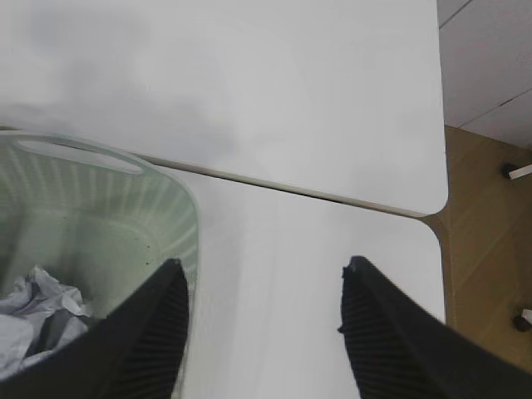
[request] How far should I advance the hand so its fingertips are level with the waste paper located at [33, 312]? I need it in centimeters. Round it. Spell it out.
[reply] Nine centimetres
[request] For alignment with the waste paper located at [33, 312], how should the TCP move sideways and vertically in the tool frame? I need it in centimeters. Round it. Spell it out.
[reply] Left thirteen centimetres, down nine centimetres
